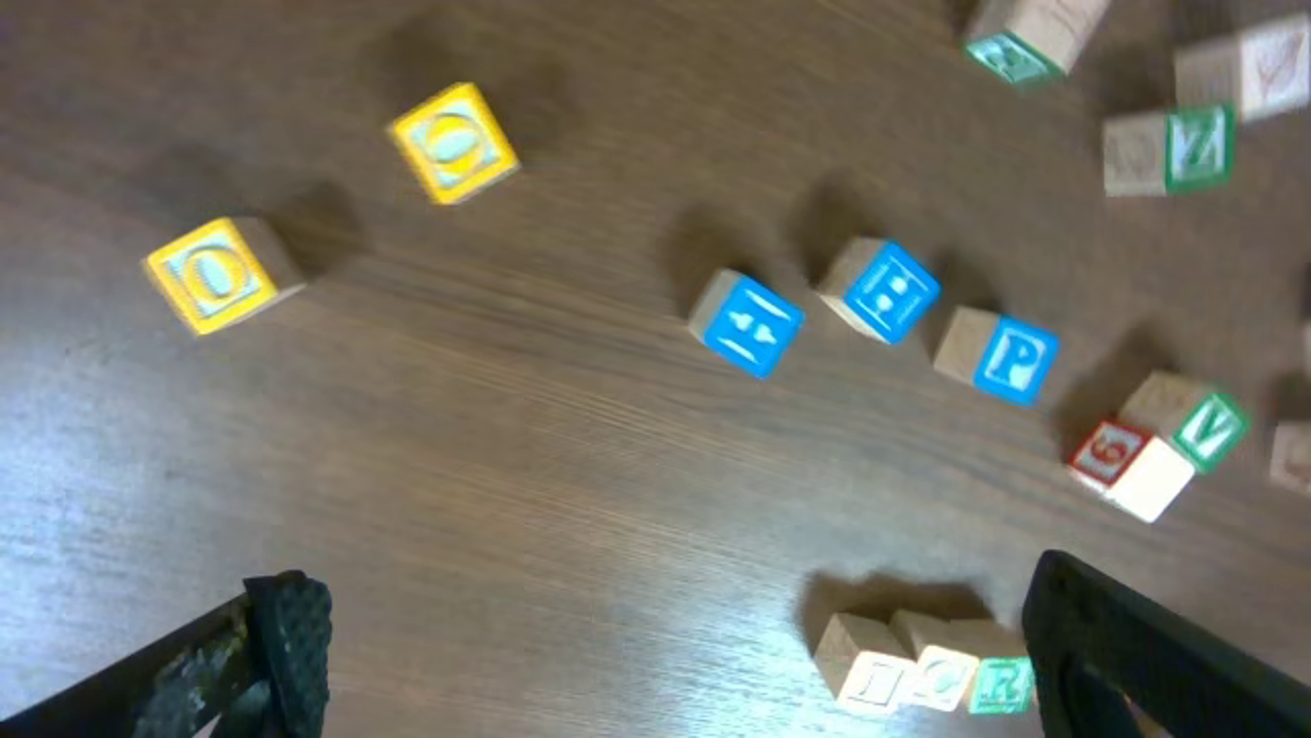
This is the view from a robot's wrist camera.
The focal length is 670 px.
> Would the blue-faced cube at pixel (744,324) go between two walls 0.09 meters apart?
Yes
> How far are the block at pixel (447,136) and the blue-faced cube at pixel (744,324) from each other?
0.124 meters
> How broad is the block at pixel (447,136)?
0.032 meters
